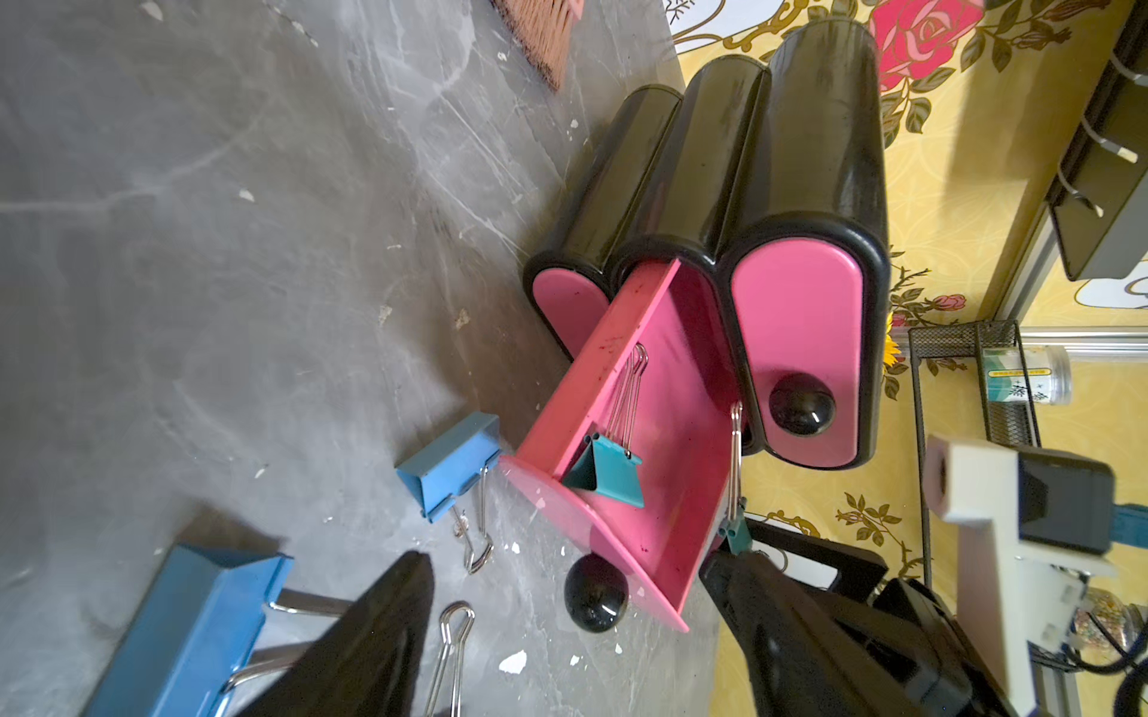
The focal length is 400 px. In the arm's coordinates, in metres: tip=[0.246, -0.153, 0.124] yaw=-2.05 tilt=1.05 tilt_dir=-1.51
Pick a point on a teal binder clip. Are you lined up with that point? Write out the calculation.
Teal binder clip: pixel (603, 471)
Going straight down, the gripper lands at: (331, 482)
Error right in the picture ~ 0.084 m
Error up in the picture ~ -0.005 m, ignoring height (the point only appears above the landing spot because of the viewpoint)
Picture right, in the arm's axes = (cos(yaw), sin(yaw)) = (cos(-2.05), sin(-2.05)) = (-0.461, -0.887)
Picture up, in the arm's axes = (-sin(yaw), cos(yaw)) = (0.887, -0.461)
Move = error right * picture right + error up * picture up = 0.084 * (-0.461, -0.887) + (-0.005) * (0.887, -0.461) = (-0.043, -0.072) m
Goal = tip + move = (0.246, -0.153) + (-0.043, -0.072) = (0.203, -0.225) m
Distance to move = sqrt((-0.043)**2 + (-0.072)**2) = 0.084 m
Lined up (within 0.02 m)? 0.084 >= 0.02, so no
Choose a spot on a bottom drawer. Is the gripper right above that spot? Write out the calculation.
Bottom drawer: pixel (655, 541)
Going straight down, the gripper lands at: (331, 482)
Error right in the picture ~ 0.158 m
Error up in the picture ~ -0.066 m
Picture right, in the arm's axes = (cos(yaw), sin(yaw)) = (cos(-2.05), sin(-2.05)) = (-0.461, -0.887)
Picture up, in the arm's axes = (-sin(yaw), cos(yaw)) = (0.887, -0.461)
Move = error right * picture right + error up * picture up = 0.158 * (-0.461, -0.887) + (-0.066) * (0.887, -0.461) = (-0.131, -0.110) m
Goal = tip + move = (0.246, -0.153) + (-0.131, -0.110) = (0.115, -0.263) m
Distance to move = sqrt((-0.131)**2 + (-0.110)**2) = 0.171 m
Lined up (within 0.02 m)? 0.171 >= 0.02, so no
